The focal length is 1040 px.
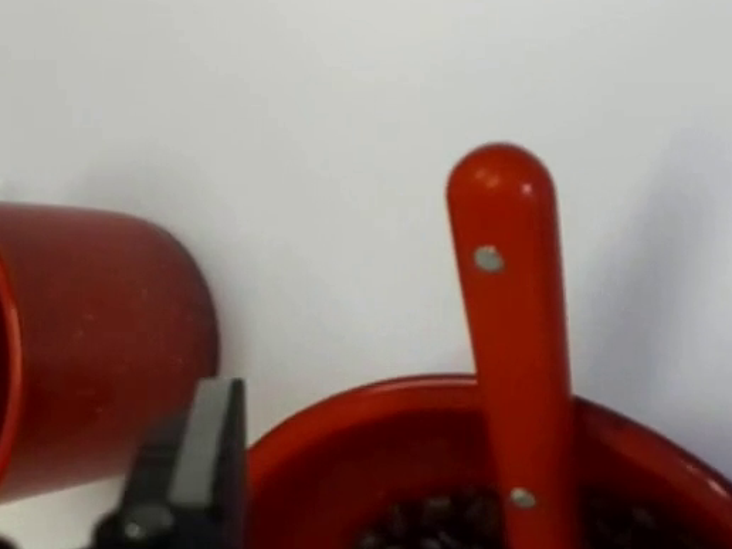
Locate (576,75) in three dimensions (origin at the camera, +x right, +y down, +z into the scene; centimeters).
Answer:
(4.9, -4.7, 24.7)

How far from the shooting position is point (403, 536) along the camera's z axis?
0.880ft

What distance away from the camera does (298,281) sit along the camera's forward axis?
289 millimetres

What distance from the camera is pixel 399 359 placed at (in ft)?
0.90

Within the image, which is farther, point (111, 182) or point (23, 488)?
point (111, 182)

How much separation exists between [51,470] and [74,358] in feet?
0.10

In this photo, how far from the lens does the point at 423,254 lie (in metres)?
0.27

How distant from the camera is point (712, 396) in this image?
0.763 feet

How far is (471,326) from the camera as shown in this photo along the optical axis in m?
0.19

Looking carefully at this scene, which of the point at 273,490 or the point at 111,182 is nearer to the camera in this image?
the point at 273,490

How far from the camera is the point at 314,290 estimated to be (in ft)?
0.94

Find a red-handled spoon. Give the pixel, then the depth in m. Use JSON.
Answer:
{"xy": [522, 355], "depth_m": 0.185}

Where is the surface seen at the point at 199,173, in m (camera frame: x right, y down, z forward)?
(-0.050, -0.030, 0.307)

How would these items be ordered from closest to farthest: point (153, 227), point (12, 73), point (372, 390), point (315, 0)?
point (372, 390) < point (315, 0) < point (153, 227) < point (12, 73)

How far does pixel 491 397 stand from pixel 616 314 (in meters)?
0.06

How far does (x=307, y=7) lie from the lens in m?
0.29
